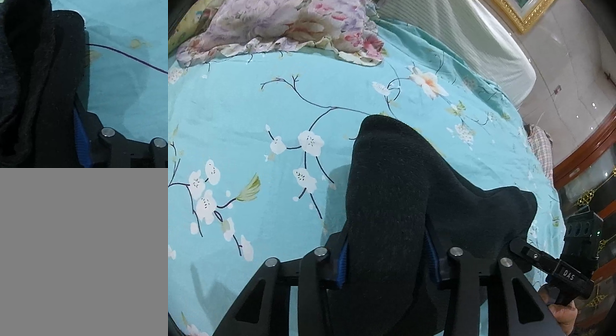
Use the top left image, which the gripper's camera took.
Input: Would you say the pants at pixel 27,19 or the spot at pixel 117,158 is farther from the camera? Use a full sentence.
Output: Measured from the camera, the farther of the pants at pixel 27,19 and the spot at pixel 117,158 is the pants at pixel 27,19.
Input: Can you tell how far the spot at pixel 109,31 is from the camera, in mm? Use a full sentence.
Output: Measured from the camera, the spot at pixel 109,31 is 141 mm away.
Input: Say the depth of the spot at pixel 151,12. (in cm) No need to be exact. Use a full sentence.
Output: Measured from the camera, the spot at pixel 151,12 is 13 cm away.
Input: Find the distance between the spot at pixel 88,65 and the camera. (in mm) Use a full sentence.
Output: The camera is separated from the spot at pixel 88,65 by 139 mm.
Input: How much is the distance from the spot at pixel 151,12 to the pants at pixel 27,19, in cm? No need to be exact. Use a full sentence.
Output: The estimated distance from the pants at pixel 27,19 to the spot at pixel 151,12 is 9 cm.
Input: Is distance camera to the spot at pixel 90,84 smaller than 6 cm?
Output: No
